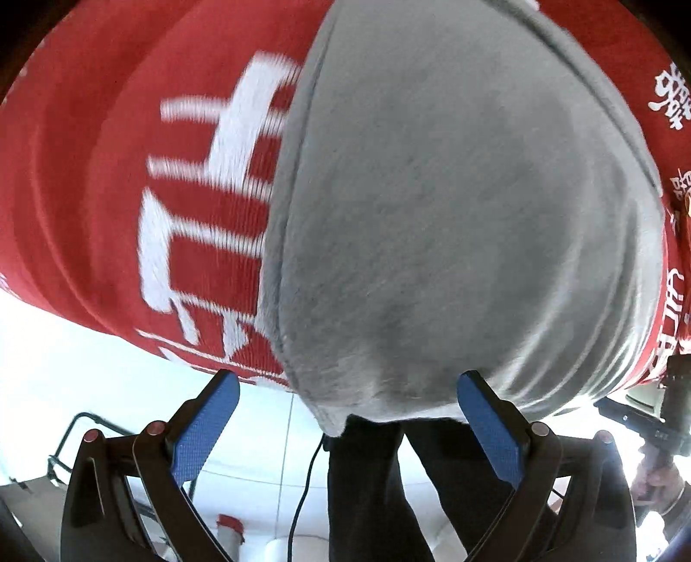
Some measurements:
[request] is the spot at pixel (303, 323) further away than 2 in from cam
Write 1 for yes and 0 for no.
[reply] 1
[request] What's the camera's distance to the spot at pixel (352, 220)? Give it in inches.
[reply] The camera sees the spot at pixel (352, 220) at a depth of 3.1 in.
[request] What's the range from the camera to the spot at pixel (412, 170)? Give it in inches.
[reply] From the lens, the spot at pixel (412, 170) is about 2.8 in away.
